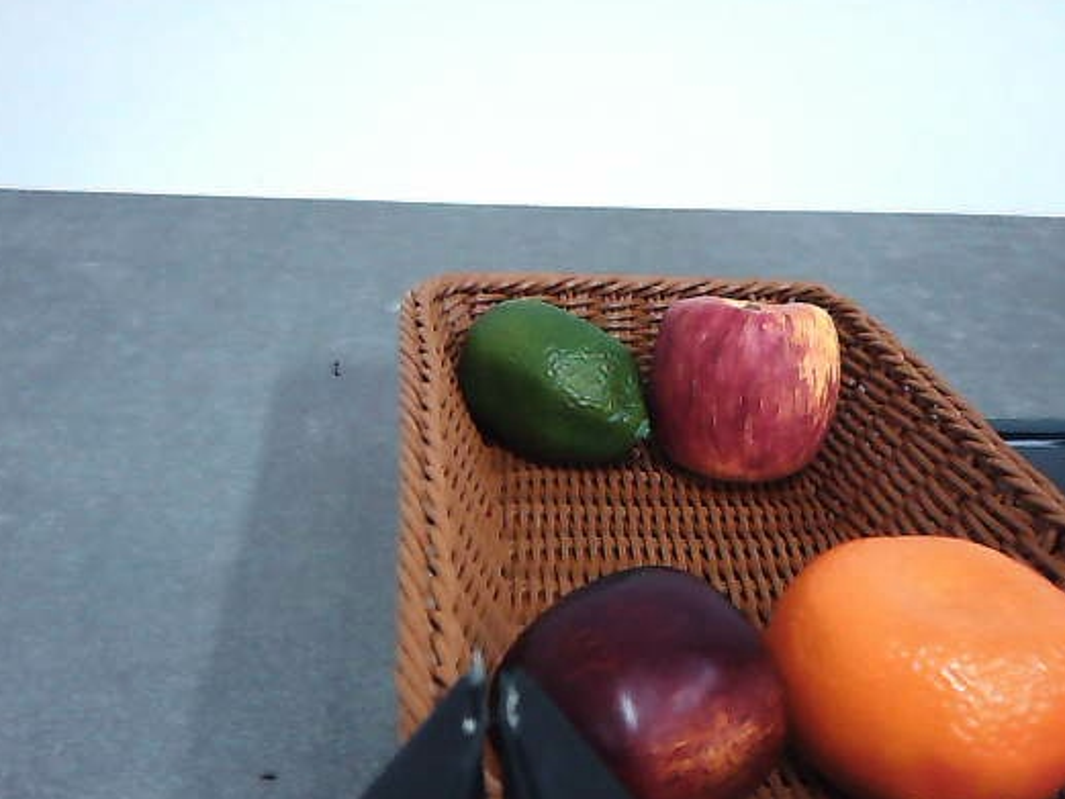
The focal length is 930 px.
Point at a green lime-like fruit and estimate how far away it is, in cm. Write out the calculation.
Pixel: (550, 385)
Edges: (464, 343), (647, 434)
Apparent span = √((647 − 464)² + (434 − 343)²) = 204 px
Physical span ≈ 8.2 cm
Distance from the camera = focal length × physical span ÷ apparent span = 930 × 8.2 ÷ 204 = 37.4 cm
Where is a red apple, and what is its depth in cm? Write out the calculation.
Pixel: (747, 370)
Edges: (650, 383), (837, 396)
Apparent span = √((837 − 650)² + (396 − 383)²) = 187 px
Physical span ≈ 6.8 cm
Distance from the camera = focal length × physical span ÷ apparent span = 930 × 6.8 ÷ 187 = 33.8 cm
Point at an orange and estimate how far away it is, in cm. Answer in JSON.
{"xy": [941, 673], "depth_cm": 20.8}
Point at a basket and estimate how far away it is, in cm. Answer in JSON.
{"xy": [501, 530], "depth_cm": 33.7}
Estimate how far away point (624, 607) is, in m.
0.21
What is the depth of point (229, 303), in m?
0.53
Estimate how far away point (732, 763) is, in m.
0.20
